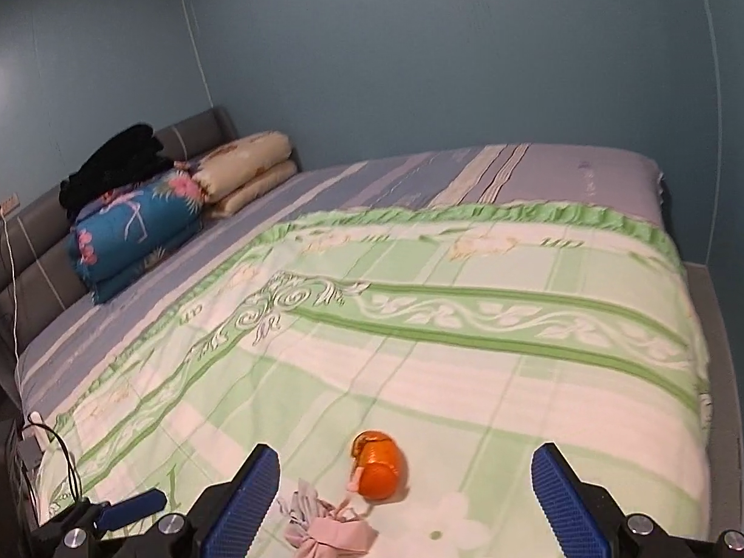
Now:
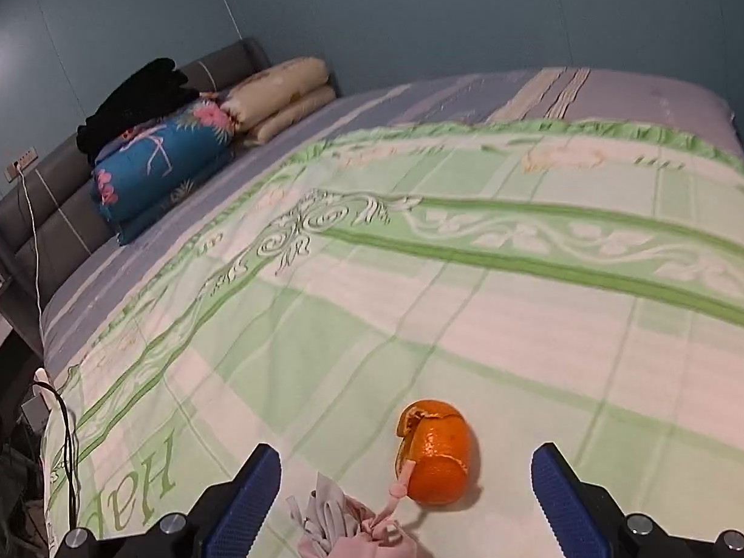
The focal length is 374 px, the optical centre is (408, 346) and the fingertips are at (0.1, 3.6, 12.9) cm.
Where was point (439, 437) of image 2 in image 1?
[378, 452]
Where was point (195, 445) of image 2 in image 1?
[196, 475]
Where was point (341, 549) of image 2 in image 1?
[316, 524]
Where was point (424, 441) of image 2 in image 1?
[368, 455]
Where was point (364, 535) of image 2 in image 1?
[330, 517]
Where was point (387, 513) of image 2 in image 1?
[345, 503]
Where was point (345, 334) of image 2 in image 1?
[311, 391]
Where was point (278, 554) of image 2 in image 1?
[267, 546]
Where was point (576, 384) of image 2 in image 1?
[472, 416]
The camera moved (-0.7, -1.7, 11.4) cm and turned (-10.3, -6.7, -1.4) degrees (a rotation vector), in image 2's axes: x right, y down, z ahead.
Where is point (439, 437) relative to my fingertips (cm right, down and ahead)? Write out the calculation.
Same point in image 1: (378, 452)
Lens distortion: small
Corrected for the turn = (378, 452) rotated by (10.3, 6.7, 1.4) degrees = (421, 382)
Shift in y = 382 - 437 = -55 px
Pixels from centre = 382 - 346 = 36 px
Depth = (focal length · move down - pixels from centre · move ahead) / shift = (374 · (-1.7) - 36 · 11.4) / (-55) = (-635.8 - 410.4) / (-55) = -1046.2 / (-55) = 19.0 cm
Right of the camera = (x - centre x) · depth / focal length = (439 - 408) · 19.0 / 374 = 1.6 cm
Down from the camera = (y - centre y) · depth / focal length = (437 - 346) · 19.0 / 374 = 4.6 cm
Offset = (right, down, depth) - fingertips = (1.6, 4.6, 19.0) - (0.1, 3.6, 12.9) = (1.5, 1.0, 6.1) cm
If I closed now, would that point be between the fingertips? no
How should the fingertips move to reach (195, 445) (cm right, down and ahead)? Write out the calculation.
Same point in image 1: (196, 475)
Lens distortion: too large to triangulate
Estimated depth ≈ 28.7 cm
Right of the camera ≈ -19.1 cm
Down from the camera ≈ 8.9 cm
Offset = (right, down, depth) - fingertips = (-19.1, 8.9, 28.7) - (0.1, 3.6, 12.9) = (-19.2, 5.3, 15.8) cm
If I closed now, would that point be between the fingertips? no
